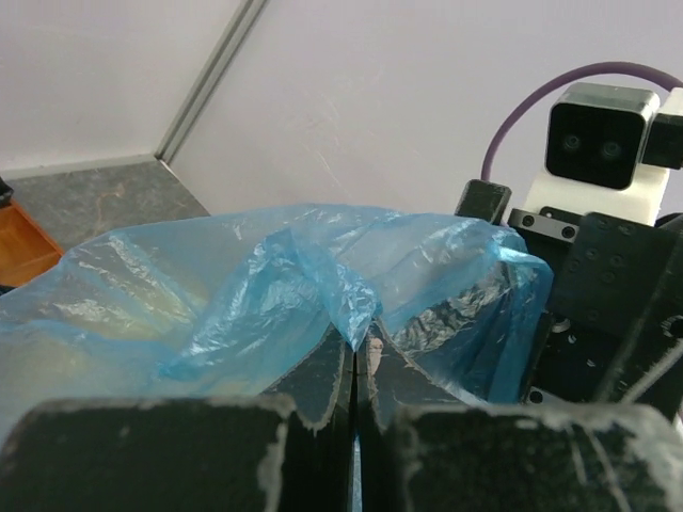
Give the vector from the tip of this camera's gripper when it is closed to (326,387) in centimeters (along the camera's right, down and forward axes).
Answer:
(-0.8, 0.5, -6.6)

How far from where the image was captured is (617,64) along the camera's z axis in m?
0.602

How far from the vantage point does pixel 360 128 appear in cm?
79.0

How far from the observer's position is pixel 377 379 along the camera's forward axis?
8.6 cm

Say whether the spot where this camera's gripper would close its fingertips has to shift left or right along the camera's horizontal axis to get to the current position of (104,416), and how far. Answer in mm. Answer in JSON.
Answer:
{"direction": "left", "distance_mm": 22}

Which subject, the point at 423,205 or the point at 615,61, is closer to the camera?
the point at 615,61

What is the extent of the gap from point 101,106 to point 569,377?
0.794m

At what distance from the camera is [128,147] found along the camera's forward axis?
887 millimetres

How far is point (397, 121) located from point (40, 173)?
57.3cm

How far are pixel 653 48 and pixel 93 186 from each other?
868 millimetres

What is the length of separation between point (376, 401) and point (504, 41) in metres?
0.714

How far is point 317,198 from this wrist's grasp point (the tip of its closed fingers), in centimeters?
72.4

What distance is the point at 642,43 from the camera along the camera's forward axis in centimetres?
58.8

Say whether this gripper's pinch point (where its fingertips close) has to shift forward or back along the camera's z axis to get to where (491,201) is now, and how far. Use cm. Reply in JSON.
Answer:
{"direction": "forward", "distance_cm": 7.0}

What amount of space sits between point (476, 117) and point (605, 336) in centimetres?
57.9

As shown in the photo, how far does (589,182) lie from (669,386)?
0.100 m

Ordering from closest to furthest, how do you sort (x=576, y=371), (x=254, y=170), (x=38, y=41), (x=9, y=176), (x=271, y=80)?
(x=576, y=371), (x=38, y=41), (x=9, y=176), (x=271, y=80), (x=254, y=170)

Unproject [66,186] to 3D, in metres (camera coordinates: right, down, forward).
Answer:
(-0.440, -0.112, 0.756)

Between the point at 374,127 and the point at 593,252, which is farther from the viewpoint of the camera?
the point at 374,127

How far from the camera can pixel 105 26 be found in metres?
0.645

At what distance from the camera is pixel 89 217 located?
74.4cm

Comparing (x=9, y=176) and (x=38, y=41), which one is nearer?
(x=38, y=41)

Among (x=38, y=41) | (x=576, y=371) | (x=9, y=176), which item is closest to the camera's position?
(x=576, y=371)

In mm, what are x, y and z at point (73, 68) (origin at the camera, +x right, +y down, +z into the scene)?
(-377, -263, 661)

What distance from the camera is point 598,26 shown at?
0.605m

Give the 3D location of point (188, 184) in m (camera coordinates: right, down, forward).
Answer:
(-0.316, -0.149, 0.969)

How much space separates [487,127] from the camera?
0.701 m
